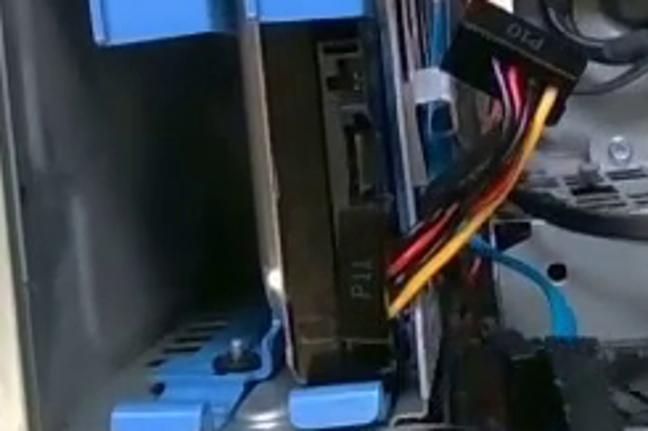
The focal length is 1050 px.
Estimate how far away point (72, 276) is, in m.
0.21
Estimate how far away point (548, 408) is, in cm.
13.0
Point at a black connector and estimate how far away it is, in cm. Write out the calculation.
Location: (487, 38)
Edges: (456, 34), (572, 85)
Span in pixels = √((572 - 456)² + (85 - 34)²) = 127 px
True span ≈ 2.2 cm
Depth = focal length · true span / span in pixels = 1050 · 2.2 / 127 = 18.2 cm
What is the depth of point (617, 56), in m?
0.32
